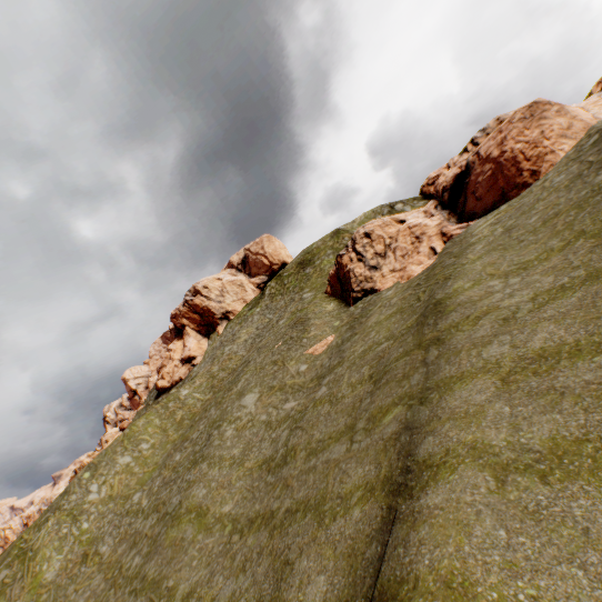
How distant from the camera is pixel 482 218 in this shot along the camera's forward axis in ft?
83.2

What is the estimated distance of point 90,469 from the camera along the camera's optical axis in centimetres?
3039

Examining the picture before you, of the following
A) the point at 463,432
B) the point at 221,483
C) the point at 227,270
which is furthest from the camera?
the point at 227,270

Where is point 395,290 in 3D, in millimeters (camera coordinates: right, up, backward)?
(6820, 712, -26363)

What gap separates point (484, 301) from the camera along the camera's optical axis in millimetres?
14164

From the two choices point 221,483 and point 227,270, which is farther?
point 227,270

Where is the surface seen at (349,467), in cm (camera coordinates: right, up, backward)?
(162, -571, -1218)

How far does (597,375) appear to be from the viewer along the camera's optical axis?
8117 mm

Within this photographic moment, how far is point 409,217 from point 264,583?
3095 cm

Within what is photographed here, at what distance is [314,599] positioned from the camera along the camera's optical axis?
28.4 ft

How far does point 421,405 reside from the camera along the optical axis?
452 inches

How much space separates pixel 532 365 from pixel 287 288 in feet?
149

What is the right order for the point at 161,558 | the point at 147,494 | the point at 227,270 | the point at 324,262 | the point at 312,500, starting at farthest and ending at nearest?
the point at 227,270 > the point at 324,262 > the point at 147,494 > the point at 161,558 > the point at 312,500

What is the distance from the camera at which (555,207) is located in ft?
56.3

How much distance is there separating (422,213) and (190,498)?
94.7ft

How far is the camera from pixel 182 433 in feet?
105

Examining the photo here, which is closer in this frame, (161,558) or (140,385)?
(161,558)

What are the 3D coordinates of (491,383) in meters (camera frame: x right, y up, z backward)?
(5.11, -2.26, -9.89)

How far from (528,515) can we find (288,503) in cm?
938

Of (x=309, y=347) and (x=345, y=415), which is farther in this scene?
(x=309, y=347)

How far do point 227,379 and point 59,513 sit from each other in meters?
17.9

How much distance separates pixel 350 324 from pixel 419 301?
7841 millimetres

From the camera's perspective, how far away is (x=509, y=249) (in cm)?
1709
